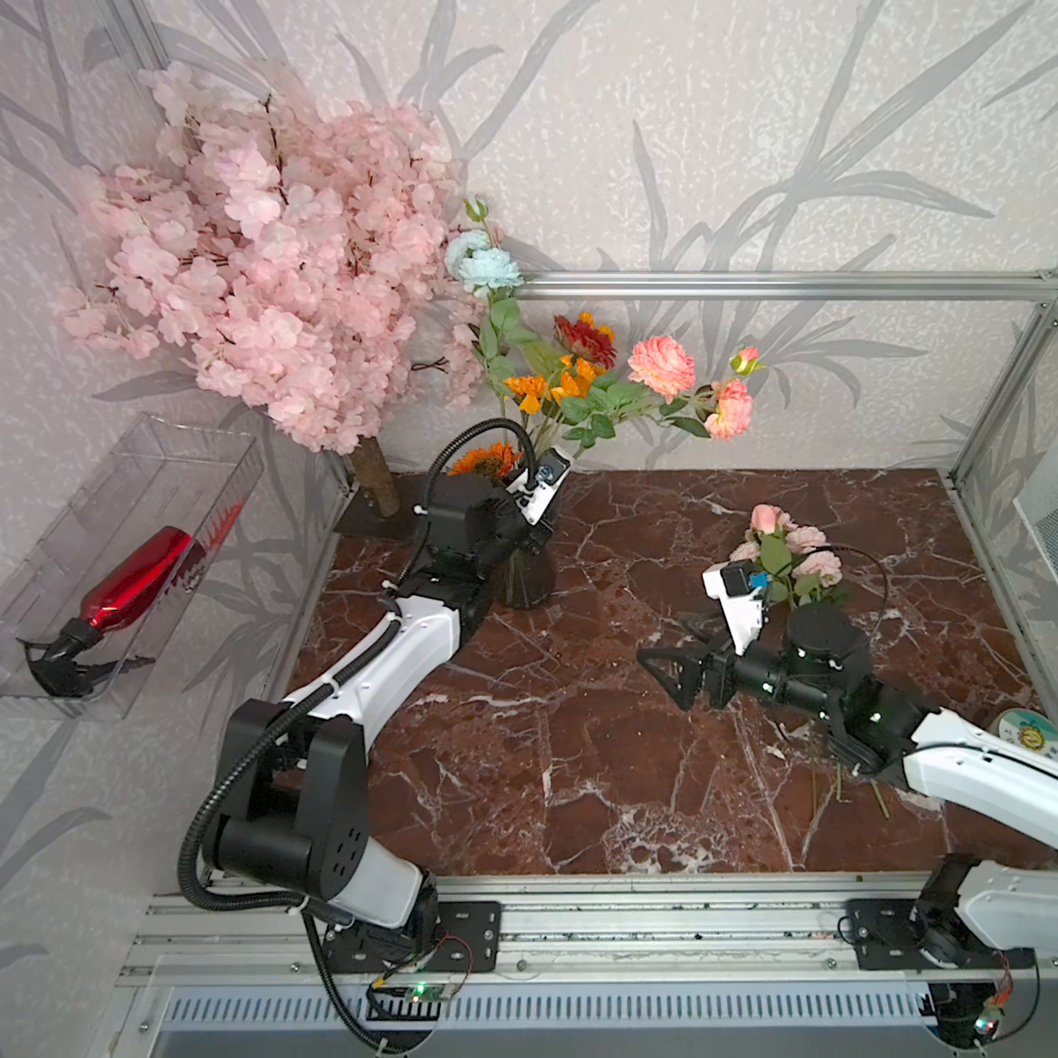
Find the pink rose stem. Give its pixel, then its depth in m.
(765, 517), 1.047 m
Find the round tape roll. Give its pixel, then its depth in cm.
(1027, 728), 82.8 cm
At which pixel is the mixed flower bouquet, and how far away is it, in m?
(568, 388), 0.808 m
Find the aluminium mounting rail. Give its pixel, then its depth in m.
(757, 931), 0.766 m
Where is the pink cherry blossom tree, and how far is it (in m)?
(331, 308), 0.808 m
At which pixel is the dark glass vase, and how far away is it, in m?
(525, 580), 1.007 m
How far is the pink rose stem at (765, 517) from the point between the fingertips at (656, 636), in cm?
39.5
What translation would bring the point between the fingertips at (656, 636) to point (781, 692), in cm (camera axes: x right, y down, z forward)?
12.0, 4.2, -8.8
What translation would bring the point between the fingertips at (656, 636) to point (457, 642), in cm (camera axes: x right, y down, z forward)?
-19.8, -1.1, -10.2
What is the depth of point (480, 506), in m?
0.652
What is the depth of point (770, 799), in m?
0.854
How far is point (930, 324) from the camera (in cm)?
104.5
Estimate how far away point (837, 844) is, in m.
0.819
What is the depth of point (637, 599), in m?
1.054
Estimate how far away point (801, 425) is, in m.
1.197
